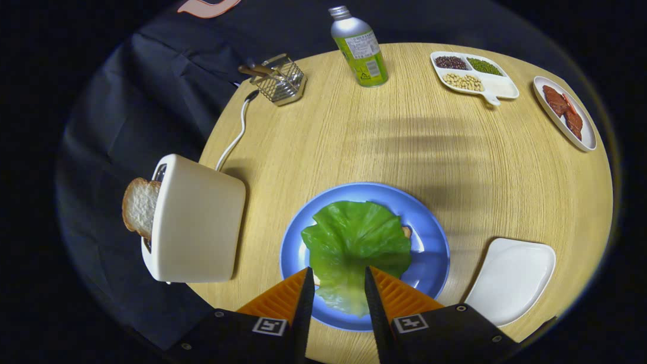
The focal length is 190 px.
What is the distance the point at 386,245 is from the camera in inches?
7.45

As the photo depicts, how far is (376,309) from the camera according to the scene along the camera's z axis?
0.263ft

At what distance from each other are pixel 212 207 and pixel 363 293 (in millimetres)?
254

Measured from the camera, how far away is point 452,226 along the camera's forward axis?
186 mm

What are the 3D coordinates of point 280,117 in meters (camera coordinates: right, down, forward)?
(-0.094, -0.161, 0.394)

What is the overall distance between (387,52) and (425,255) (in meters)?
0.473

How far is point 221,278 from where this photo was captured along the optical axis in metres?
0.270

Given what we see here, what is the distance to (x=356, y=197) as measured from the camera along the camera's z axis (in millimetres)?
233

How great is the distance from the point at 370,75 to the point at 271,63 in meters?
0.239

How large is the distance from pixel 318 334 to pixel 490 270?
252mm

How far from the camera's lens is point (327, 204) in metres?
0.245

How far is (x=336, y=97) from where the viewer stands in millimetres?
341

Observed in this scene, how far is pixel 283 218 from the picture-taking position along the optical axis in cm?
29.6

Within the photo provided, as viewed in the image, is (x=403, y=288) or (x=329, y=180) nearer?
(x=403, y=288)

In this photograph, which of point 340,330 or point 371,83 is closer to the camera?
point 340,330

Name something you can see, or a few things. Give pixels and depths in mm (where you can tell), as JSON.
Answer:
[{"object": "plate", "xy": [432, 249], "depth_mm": 167}, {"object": "toaster", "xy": [197, 220], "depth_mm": 238}, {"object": "slice", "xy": [140, 207]}, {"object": "tray", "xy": [512, 278]}]

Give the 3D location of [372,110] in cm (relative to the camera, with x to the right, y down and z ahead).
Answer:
(7.8, -13.7, 29.3)

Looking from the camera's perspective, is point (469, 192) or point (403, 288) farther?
point (469, 192)
